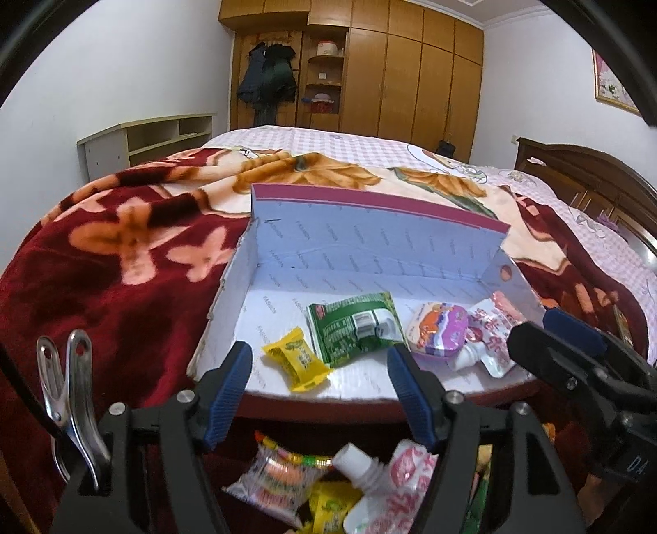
Q1. What is the distance between the camera and the white box in cm? Roughly is fine.
A1. 25

Q2. Any idea how wide the green snack packet @ column 352, row 327 is in cm? Roughly is fine.
A2. 4

Q3. longest dimension the green snack packet @ column 352, row 327
(in cm) Roughly is fine.
A3. 7

Q4. Depth reading at the green snack packet @ column 352, row 327 in cm? Roughly is fine.
A4. 17

